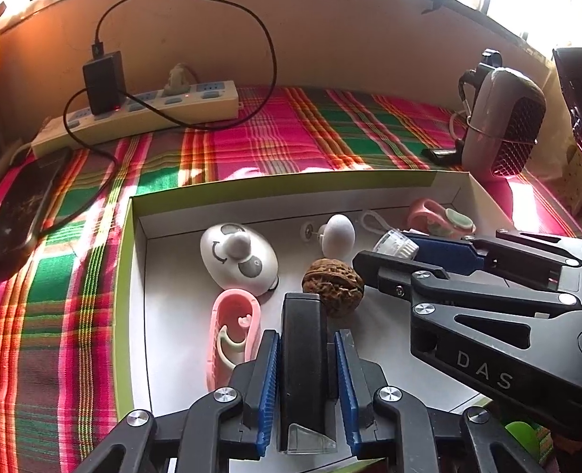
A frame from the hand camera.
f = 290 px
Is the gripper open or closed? Closed on an object
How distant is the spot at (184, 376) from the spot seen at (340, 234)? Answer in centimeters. They're about 10.6cm apart.
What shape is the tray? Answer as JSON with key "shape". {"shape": "rectangular"}
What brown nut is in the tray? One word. Walnut
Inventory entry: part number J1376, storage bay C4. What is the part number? J1376
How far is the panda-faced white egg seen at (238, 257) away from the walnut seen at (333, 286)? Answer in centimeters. I get 4.7cm.
